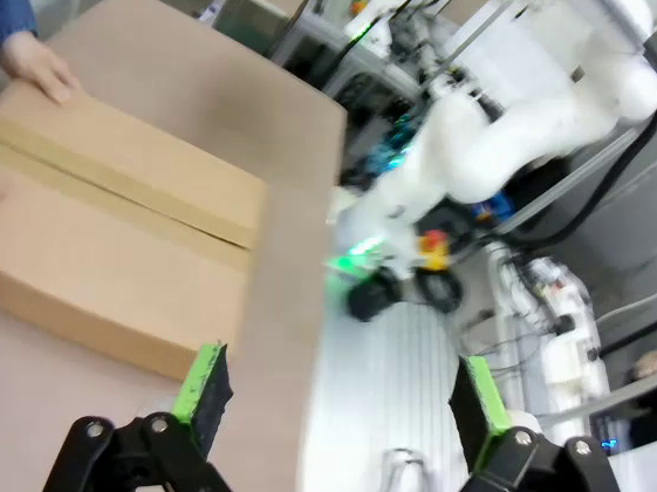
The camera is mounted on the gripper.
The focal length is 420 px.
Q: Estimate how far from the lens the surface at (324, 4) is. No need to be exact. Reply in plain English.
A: 1.7 m.
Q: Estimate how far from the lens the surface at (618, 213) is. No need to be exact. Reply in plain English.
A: 2.5 m.
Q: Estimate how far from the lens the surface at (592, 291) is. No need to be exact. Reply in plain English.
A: 2.4 m.
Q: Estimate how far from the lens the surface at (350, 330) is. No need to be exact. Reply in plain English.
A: 0.8 m.
